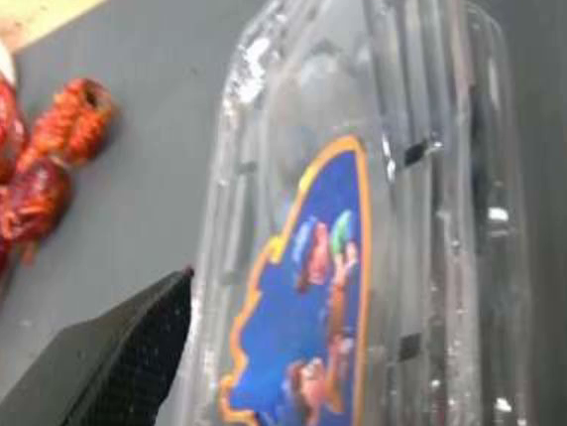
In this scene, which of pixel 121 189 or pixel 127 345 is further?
pixel 121 189

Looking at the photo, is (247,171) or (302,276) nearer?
(302,276)

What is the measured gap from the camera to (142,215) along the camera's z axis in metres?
0.265

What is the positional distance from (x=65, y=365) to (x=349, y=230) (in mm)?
81

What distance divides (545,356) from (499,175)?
5.0cm

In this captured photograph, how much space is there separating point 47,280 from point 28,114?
0.472 feet

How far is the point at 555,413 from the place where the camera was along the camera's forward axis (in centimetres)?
12.0

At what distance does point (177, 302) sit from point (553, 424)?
10.2cm

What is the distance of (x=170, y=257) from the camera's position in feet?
0.783

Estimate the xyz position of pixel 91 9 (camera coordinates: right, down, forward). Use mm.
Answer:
(-146, -117, 404)

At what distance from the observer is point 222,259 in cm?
21.8

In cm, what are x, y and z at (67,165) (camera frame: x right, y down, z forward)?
(-13.5, -2.2, 32.9)

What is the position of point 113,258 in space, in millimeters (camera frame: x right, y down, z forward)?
(-88, 19, 265)

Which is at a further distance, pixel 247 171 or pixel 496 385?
pixel 247 171

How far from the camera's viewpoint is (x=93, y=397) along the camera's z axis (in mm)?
83

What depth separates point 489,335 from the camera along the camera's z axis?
0.453 ft

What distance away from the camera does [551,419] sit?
12.0 cm

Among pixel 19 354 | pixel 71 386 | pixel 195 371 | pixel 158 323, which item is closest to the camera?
pixel 71 386

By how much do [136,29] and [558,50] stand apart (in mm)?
275

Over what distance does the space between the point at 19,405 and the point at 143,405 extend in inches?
0.89

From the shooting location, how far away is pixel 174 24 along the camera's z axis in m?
0.321

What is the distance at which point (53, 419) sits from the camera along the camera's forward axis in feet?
0.253

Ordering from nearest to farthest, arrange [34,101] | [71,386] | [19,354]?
1. [71,386]
2. [19,354]
3. [34,101]
